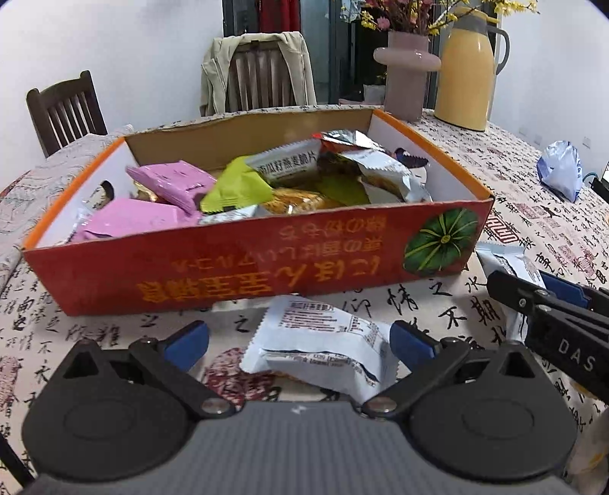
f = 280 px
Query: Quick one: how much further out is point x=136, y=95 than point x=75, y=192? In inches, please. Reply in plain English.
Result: Along the optical axis, point x=136, y=95 is offset behind point x=75, y=192 by 43.6 inches.
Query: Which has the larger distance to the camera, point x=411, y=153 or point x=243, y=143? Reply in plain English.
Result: Seen from the camera, of point x=411, y=153 and point x=243, y=143 the further one is point x=243, y=143.
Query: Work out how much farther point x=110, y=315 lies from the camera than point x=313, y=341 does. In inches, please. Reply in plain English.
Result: The depth offset of point x=110, y=315 relative to point x=313, y=341 is 1.3 inches.
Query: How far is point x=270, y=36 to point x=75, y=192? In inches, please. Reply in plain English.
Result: Measured in 3D, the distance from point x=270, y=36 to point x=75, y=192 is 49.7 inches.
